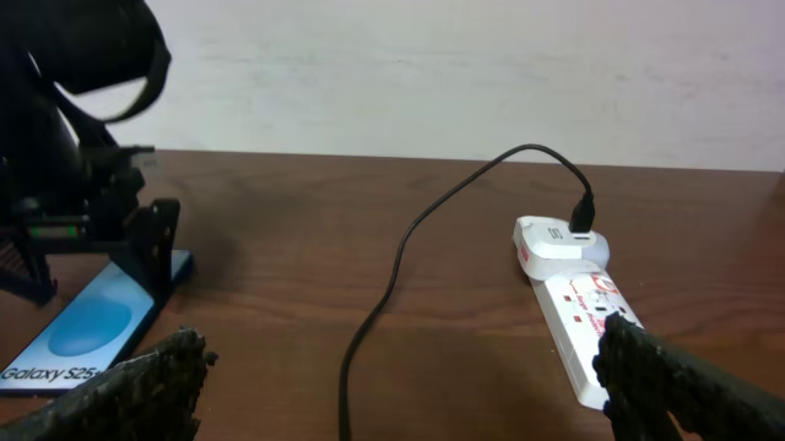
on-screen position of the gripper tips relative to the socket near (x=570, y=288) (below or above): below
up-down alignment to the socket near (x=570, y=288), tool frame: down 4 inches
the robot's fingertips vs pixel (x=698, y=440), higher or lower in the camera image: higher
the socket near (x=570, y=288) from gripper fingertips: 11 inches
